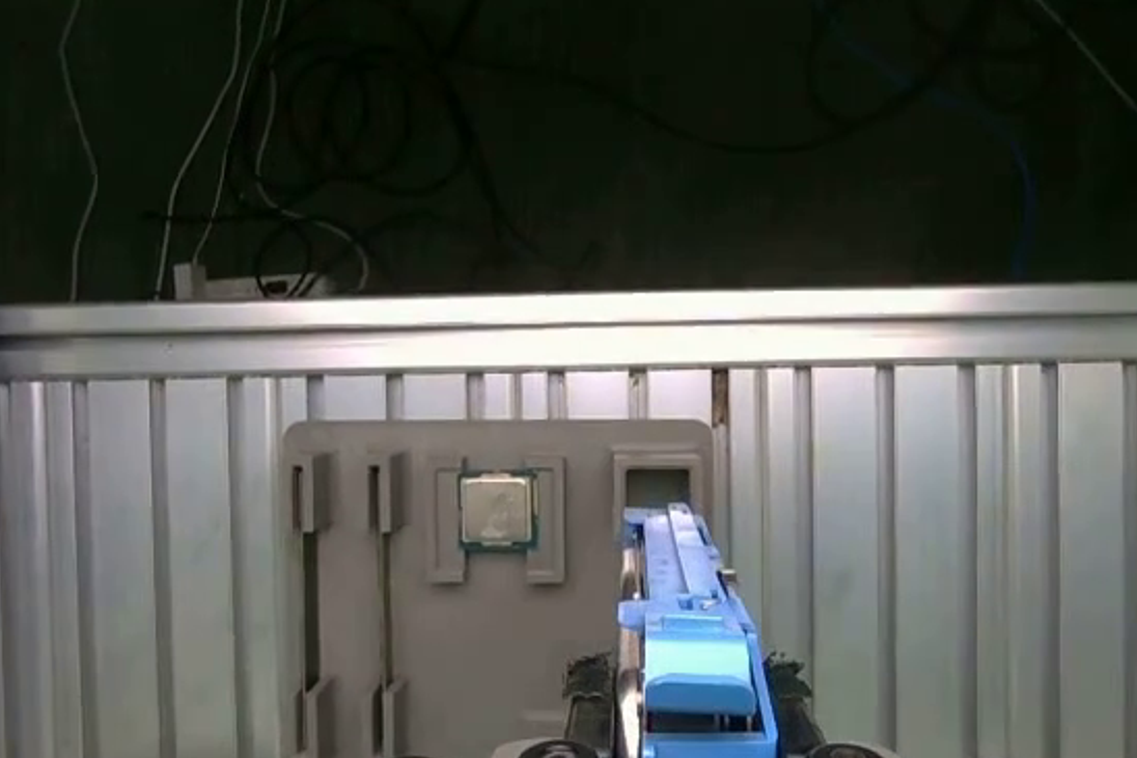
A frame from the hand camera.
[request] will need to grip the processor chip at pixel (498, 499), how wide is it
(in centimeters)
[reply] 3.5 cm.
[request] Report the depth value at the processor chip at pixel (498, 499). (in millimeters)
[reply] 381 mm.
